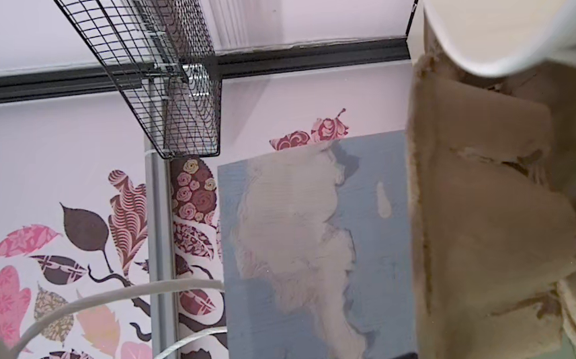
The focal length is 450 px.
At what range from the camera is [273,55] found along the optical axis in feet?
2.717

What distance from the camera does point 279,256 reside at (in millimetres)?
248

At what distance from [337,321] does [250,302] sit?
44 mm

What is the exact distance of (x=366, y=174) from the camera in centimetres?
27.0

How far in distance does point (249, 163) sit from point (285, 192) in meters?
0.026

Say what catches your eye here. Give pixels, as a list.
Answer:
- wire basket [134,7]

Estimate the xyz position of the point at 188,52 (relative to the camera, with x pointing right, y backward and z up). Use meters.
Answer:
(-0.149, -0.773, 0.193)

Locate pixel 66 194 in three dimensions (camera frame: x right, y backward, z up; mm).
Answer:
(-328, -793, -21)

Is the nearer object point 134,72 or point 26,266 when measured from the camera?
point 26,266

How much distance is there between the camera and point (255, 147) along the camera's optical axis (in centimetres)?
80.7

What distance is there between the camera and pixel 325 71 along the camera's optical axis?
847 mm

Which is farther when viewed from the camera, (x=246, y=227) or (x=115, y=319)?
(x=115, y=319)

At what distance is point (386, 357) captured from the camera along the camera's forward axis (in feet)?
0.720

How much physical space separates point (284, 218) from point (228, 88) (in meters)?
0.620

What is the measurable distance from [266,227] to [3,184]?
0.684m

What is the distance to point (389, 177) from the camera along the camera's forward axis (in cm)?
26.8

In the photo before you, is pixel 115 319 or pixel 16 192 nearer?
pixel 115 319

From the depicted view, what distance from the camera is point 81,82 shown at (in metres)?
0.831
